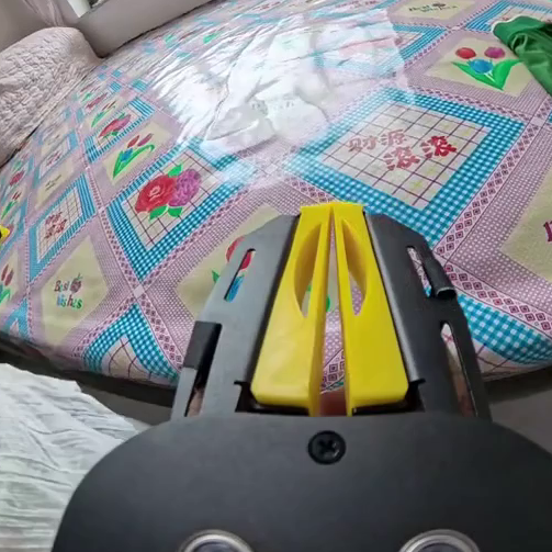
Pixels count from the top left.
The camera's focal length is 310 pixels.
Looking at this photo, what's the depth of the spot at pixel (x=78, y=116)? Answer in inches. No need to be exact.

44 in.

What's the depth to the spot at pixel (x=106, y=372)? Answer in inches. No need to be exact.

18 in.

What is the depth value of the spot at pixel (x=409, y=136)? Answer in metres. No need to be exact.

0.38 m.

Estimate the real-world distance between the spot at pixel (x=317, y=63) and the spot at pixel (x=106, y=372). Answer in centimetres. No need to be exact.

72 cm.

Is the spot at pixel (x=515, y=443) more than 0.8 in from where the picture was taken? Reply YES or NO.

YES.

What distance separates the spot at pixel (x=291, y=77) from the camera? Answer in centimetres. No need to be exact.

57 cm.

